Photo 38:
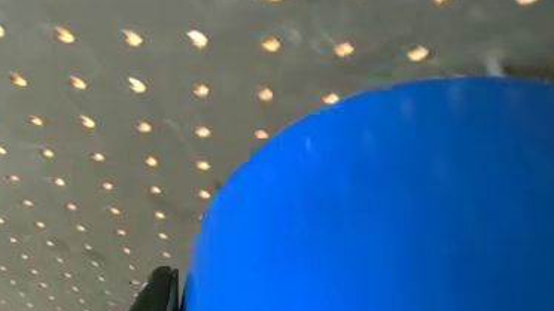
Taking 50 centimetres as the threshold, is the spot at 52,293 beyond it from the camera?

no

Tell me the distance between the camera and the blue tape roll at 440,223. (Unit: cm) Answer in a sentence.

From the viewpoint of this photo, the blue tape roll at 440,223 is 6.3 centimetres away.

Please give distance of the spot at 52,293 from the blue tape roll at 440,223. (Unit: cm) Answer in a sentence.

As the crow flies, the spot at 52,293 to the blue tape roll at 440,223 is 26.2 centimetres.

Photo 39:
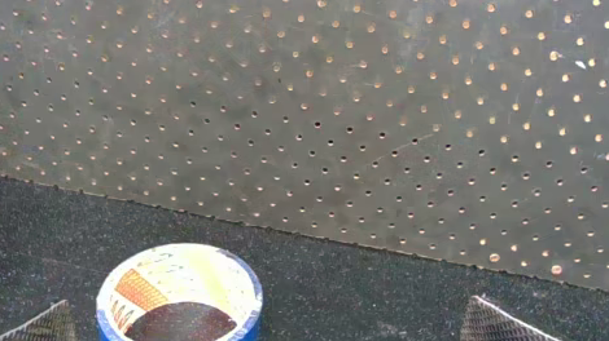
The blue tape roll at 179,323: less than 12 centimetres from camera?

no

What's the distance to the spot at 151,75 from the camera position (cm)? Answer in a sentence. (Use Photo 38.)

The distance from the camera to the spot at 151,75 is 13.0 centimetres.

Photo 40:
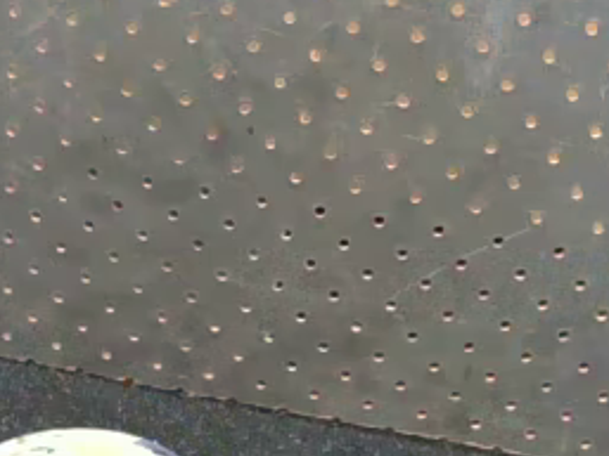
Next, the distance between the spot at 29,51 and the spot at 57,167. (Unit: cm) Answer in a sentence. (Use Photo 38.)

Going straight from the spot at 29,51 to the spot at 57,167 covers 5.6 centimetres.

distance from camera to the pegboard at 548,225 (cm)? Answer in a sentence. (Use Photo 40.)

From where the picture was taken, the pegboard at 548,225 is about 33.6 centimetres away.

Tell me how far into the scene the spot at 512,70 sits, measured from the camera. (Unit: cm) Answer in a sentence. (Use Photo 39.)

Relative to the camera, the spot at 512,70 sits at a depth of 31.3 centimetres.

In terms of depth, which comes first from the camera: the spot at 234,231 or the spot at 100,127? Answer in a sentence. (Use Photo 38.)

Checking the spot at 234,231 against the spot at 100,127, the one with less depth is the spot at 234,231.

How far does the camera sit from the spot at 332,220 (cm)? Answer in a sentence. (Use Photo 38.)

Along the camera's viewing axis, the spot at 332,220 is 6.8 centimetres out.

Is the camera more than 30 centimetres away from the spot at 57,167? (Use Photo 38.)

no

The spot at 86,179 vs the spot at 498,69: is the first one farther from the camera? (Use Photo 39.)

yes

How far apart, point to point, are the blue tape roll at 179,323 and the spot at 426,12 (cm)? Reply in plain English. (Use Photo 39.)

Straight-line distance, the blue tape roll at 179,323 to the spot at 426,12: 26.9 centimetres.

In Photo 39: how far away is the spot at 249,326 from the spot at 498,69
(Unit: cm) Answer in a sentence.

A string stretched from the spot at 498,69 to the spot at 249,326 would measure 24.5 centimetres.

